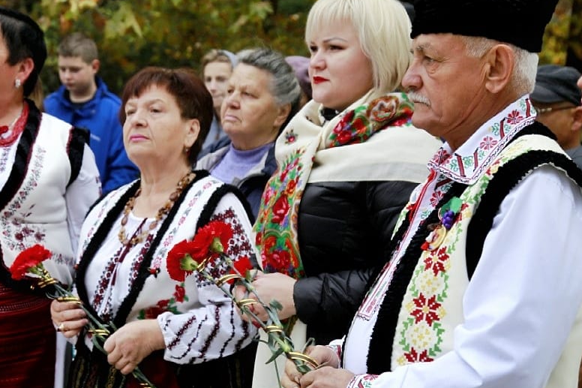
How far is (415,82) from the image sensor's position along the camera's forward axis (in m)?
2.26

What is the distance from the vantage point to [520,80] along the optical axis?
221 cm

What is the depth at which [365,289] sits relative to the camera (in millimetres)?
2699

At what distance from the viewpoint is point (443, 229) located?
7.16 feet

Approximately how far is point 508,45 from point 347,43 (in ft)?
3.38

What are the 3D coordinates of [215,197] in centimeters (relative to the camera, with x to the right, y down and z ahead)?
(-25, 1, 350)

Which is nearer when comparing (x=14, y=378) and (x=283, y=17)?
(x=14, y=378)

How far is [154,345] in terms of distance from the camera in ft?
10.8

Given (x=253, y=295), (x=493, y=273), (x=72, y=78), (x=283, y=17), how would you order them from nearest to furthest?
(x=493, y=273), (x=253, y=295), (x=72, y=78), (x=283, y=17)

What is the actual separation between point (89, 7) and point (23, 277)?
188 inches

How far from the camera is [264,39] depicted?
944cm

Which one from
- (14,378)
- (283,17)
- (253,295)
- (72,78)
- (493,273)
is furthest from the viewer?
(283,17)

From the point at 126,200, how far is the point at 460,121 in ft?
5.62

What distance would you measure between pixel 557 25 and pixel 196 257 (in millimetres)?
9232

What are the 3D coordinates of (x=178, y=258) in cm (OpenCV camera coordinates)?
(-31, 18, 285)

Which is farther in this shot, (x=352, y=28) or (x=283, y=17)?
(x=283, y=17)

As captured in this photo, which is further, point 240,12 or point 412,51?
point 240,12

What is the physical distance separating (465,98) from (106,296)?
5.49 ft

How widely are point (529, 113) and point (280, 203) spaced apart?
1087 millimetres

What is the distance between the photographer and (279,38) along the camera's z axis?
9.56m

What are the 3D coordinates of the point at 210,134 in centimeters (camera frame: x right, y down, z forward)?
(-50, -37, 641)

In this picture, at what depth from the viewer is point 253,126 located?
463 cm

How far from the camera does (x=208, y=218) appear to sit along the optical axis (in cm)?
344
